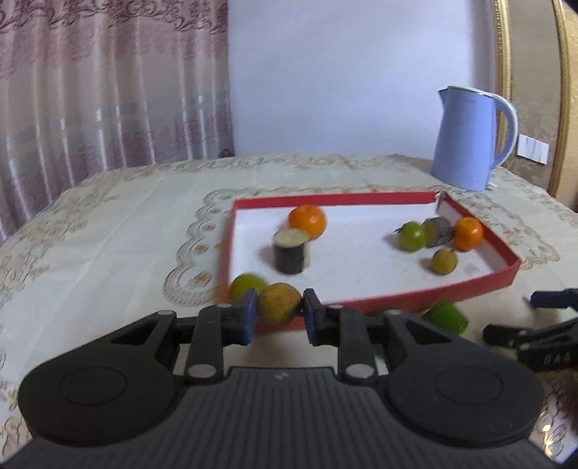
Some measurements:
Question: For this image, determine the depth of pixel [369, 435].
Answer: It's roughly 3.9cm from the lens.

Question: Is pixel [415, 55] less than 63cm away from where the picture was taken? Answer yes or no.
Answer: No

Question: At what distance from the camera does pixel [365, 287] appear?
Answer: It's 24.7cm away.

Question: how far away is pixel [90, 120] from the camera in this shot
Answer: Approximately 64.5cm.

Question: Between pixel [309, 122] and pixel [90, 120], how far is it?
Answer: The distance is about 92.6cm.

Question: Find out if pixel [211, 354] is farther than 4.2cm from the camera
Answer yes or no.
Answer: Yes

